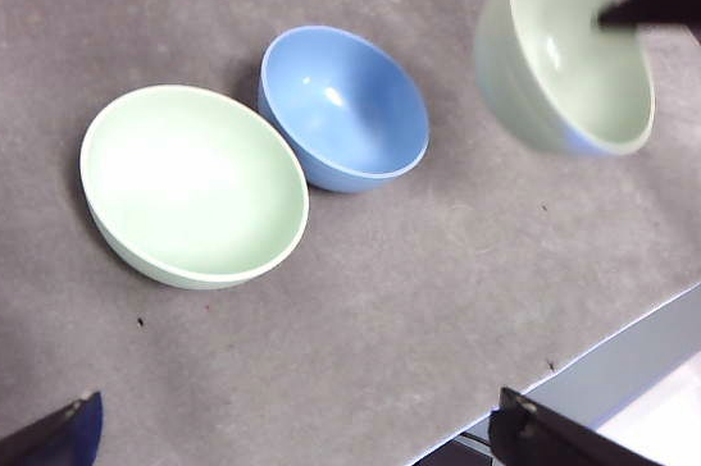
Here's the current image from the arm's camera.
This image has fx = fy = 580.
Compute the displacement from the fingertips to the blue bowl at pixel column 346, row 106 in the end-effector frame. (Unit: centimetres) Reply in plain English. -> About 3.8 cm right, 4.7 cm up and 39.1 cm forward.
